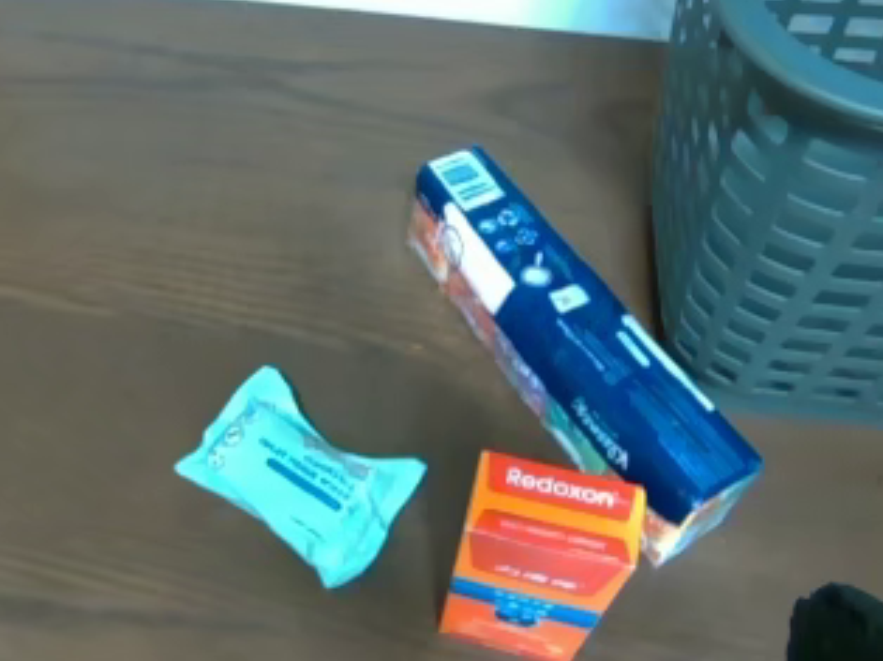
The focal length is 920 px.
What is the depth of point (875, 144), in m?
0.338
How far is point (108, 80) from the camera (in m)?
0.750
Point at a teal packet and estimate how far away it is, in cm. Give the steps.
Position in the image: (327, 493)
Edges: (224, 408), (386, 534)
Apparent size = √((386 - 224)² + (534 - 408)²) = 205 px
True size ≈ 11.8 cm
Distance = focal length × true size / apparent size = 920 × 11.8 / 205 = 53.0 cm
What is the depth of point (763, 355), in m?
0.493
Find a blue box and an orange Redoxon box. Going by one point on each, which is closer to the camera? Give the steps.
Blue box: pixel (628, 414), depth ≈ 47.4 cm
Orange Redoxon box: pixel (552, 533), depth ≈ 36.3 cm
Comparison: 36.3 < 47.4
Closer: orange Redoxon box
